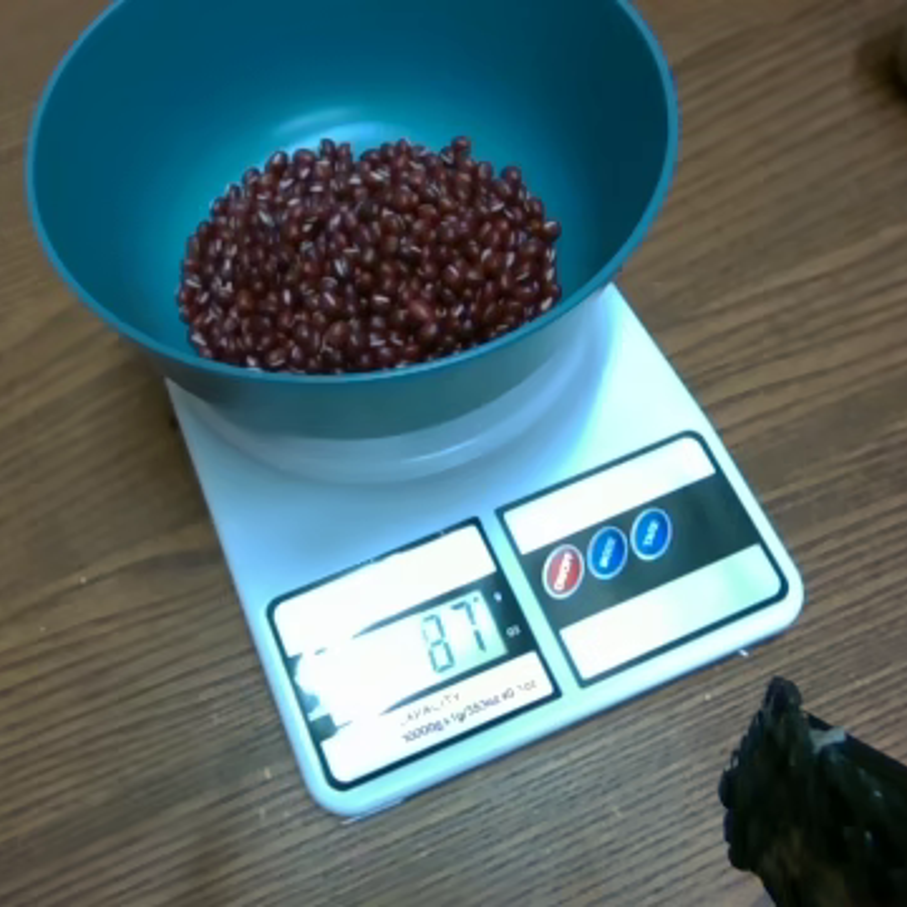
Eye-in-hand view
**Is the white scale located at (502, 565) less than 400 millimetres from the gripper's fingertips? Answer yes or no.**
yes

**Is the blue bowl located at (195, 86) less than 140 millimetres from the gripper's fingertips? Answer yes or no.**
no

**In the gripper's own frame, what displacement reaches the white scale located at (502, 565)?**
right 41 millimetres, then down 60 millimetres, then forward 128 millimetres

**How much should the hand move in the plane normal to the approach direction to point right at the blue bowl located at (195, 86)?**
left 54 millimetres, then up 63 millimetres

